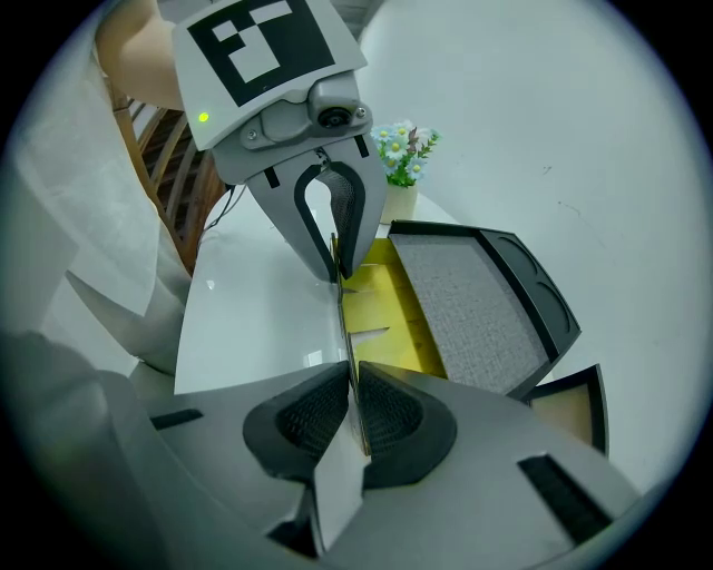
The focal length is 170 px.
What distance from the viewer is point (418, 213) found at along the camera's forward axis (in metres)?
0.357

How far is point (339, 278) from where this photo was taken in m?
0.156

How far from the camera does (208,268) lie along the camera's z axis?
19.9 cm

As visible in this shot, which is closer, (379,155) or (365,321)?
(379,155)

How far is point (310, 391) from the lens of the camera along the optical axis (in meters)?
0.070

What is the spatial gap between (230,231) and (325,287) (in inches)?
8.64

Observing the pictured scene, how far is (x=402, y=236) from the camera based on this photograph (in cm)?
19.6

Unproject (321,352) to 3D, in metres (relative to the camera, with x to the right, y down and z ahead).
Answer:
(-0.037, 0.069, 0.160)

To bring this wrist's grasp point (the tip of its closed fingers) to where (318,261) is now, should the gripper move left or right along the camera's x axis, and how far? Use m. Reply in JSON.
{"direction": "left", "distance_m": 0.027}

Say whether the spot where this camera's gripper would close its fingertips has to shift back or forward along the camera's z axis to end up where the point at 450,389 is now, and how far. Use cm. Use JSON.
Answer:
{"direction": "back", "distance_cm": 4.3}

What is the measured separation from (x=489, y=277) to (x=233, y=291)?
32.1 cm

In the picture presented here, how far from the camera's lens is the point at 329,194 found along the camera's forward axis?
36.9 cm

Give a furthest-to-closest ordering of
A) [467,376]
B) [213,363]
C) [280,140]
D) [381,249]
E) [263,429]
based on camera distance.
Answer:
[381,249], [213,363], [467,376], [280,140], [263,429]

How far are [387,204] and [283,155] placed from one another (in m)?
0.219

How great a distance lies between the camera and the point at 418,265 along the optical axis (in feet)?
0.564

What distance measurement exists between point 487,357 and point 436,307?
2.51 inches

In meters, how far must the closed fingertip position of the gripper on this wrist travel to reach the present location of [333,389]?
0.020

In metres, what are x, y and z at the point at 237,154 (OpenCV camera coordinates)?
(-0.079, -0.085, 0.079)

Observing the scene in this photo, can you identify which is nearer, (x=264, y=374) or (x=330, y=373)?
(x=330, y=373)

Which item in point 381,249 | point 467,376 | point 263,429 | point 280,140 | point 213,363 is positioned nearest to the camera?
point 263,429

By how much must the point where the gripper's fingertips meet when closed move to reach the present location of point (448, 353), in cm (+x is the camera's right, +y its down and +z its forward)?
(7.7, 0.1, 1.0)

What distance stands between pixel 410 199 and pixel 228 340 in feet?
1.118

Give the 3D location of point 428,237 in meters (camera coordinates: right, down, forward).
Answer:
(0.091, -0.060, 0.204)

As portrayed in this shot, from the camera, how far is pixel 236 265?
0.690ft

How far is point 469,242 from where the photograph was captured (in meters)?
0.213

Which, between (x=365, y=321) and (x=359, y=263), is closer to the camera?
(x=359, y=263)

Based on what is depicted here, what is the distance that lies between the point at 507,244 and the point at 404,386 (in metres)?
0.271
